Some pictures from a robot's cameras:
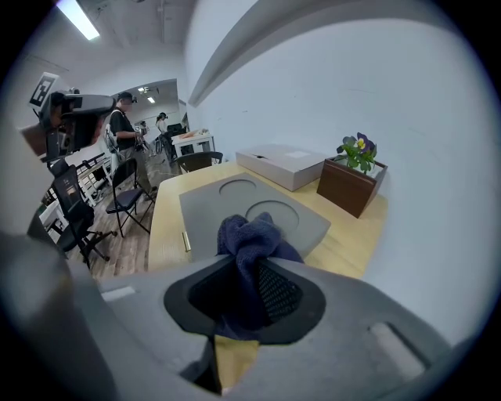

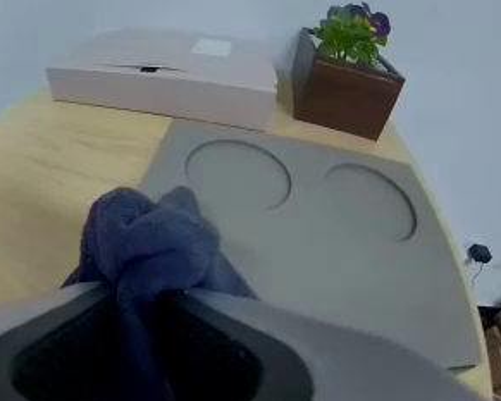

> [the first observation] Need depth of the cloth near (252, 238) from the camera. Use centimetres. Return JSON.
{"result_cm": 9.9}
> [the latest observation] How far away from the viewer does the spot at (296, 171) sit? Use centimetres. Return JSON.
{"result_cm": 22.4}
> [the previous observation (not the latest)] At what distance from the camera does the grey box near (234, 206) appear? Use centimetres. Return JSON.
{"result_cm": 20.6}
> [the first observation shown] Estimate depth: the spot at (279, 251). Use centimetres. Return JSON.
{"result_cm": 10.5}
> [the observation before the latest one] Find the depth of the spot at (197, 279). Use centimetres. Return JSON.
{"result_cm": 6.3}
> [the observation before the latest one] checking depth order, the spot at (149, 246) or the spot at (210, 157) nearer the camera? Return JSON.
{"result": "spot at (149, 246)"}
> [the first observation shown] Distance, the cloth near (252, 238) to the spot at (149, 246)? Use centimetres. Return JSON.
{"result_cm": 23.6}
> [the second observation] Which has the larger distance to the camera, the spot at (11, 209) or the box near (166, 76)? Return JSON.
{"result": "box near (166, 76)"}
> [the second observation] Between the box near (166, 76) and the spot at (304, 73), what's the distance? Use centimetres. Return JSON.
{"result_cm": 20.9}
